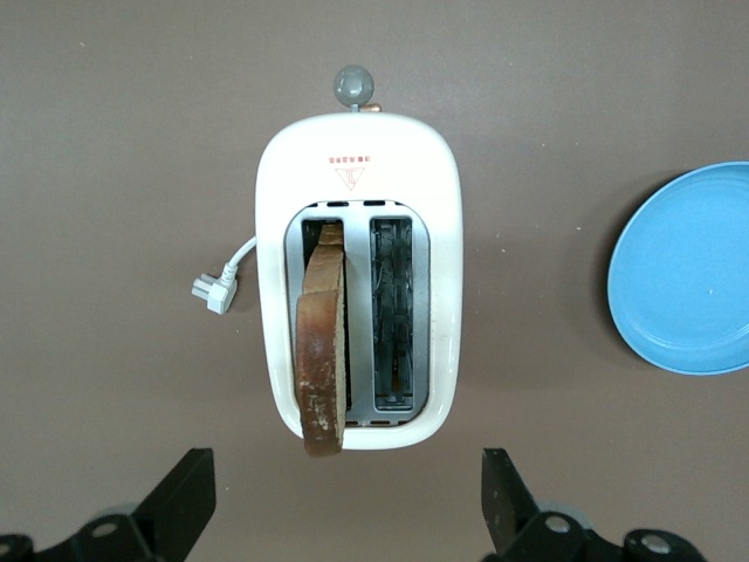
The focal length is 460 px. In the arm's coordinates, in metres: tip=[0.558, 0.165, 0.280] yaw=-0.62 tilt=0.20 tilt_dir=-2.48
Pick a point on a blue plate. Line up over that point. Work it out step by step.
Blue plate: at (680, 262)
Spot straight below the gripper: (373, 324)
Offset right in the picture ≈ 0.281 m
Offset up in the picture ≈ 0.003 m
Picture right, in the arm's axes = (cos(yaw), sin(yaw)) = (cos(-0.62), sin(-0.62)) = (0.814, -0.581)
Picture up, in the arm's axes = (-sin(yaw), cos(yaw)) = (0.581, 0.814)
Move = offset right × picture right + offset up × picture up = 0.281 × (0.814, -0.581) + 0.003 × (0.581, 0.814) = (0.230, -0.161) m
Target = tip + move = (0.558, 0.165) + (0.230, -0.161) = (0.788, 0.004) m
Length of the move = √(0.230² + (-0.161)²) = 0.281 m
Lined up to begin with (within 0.02 m)? 0.281 ≥ 0.02, so no
